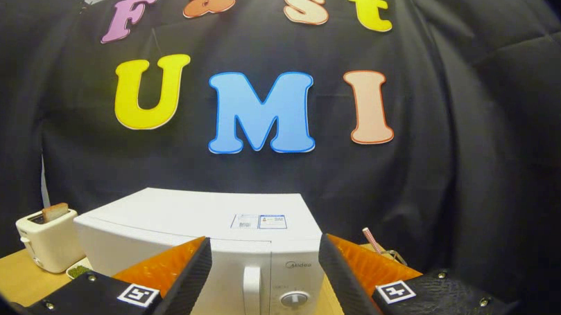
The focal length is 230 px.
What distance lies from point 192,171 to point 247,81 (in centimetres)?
38.9

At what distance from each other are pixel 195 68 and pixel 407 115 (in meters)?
0.776

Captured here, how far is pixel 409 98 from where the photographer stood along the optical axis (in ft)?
2.314

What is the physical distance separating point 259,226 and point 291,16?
0.844 metres

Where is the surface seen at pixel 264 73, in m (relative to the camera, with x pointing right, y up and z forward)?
(-0.051, 0.323, 0.714)

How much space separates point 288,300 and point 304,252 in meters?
0.102

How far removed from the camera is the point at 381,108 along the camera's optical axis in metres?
0.717

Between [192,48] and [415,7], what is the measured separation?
99.6 centimetres

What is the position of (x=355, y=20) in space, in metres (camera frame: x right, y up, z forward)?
(0.322, 0.645, 0.739)

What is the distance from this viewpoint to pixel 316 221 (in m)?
0.721

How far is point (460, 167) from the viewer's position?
539 millimetres

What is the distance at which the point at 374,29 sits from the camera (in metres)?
0.733

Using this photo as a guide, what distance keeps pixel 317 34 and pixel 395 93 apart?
15.13 inches

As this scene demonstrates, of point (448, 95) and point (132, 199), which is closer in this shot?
point (132, 199)

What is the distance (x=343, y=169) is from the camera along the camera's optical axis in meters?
0.727

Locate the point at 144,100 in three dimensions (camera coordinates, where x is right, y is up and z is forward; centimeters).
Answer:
(-48.6, 23.2, 68.8)

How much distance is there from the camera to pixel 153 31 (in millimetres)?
685

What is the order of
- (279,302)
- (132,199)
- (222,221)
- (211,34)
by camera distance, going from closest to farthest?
1. (279,302)
2. (222,221)
3. (132,199)
4. (211,34)

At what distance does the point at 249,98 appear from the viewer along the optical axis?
708mm

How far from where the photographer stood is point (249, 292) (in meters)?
0.230

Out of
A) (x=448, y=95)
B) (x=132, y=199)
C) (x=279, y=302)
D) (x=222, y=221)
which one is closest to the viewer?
(x=279, y=302)

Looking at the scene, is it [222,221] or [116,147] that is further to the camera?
[116,147]
